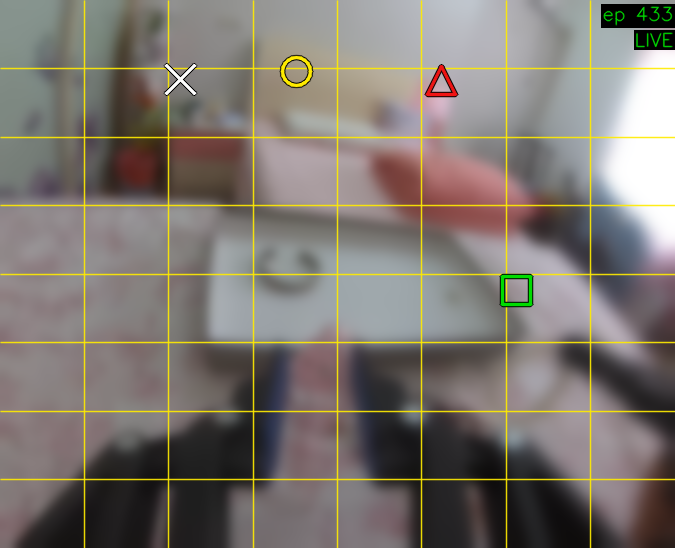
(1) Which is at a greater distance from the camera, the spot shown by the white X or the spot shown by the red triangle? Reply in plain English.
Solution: Of the spot shown by the white X and the spot shown by the red triangle, the one farther from the camera is the spot shown by the red triangle.
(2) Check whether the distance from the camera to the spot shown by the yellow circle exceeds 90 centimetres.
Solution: Yes
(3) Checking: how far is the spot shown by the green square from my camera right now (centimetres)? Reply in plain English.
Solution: The distance between the camera and the spot shown by the green square comes out to 46 centimetres.
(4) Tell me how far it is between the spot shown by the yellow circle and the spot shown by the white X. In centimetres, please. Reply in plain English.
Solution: As the crow flies, the spot shown by the yellow circle to the spot shown by the white X is 77 centimetres.
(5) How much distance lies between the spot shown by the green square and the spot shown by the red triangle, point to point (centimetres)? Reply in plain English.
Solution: A straight line from the spot shown by the green square to the spot shown by the red triangle would be 238 centimetres long.
